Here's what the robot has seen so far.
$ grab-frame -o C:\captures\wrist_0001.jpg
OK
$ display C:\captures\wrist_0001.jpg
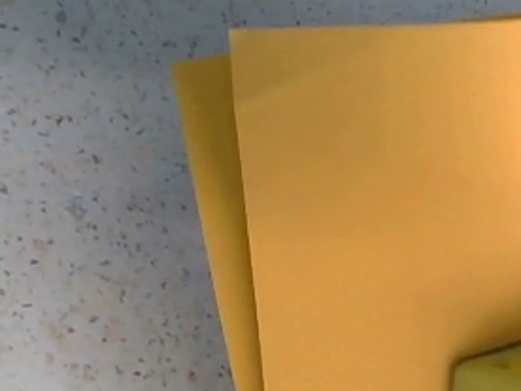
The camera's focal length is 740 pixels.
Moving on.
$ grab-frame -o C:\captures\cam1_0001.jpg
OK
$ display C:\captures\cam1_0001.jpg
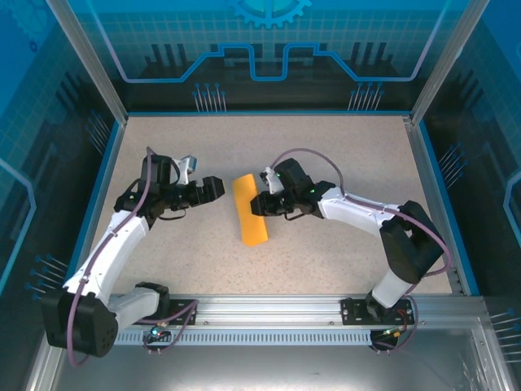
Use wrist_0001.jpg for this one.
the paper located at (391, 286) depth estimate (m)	0.187
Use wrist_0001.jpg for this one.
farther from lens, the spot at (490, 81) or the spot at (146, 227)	spot at (146, 227)
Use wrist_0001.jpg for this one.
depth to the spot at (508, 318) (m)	0.191
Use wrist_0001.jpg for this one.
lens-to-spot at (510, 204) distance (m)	0.181
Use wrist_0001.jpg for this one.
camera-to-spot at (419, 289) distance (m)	0.188
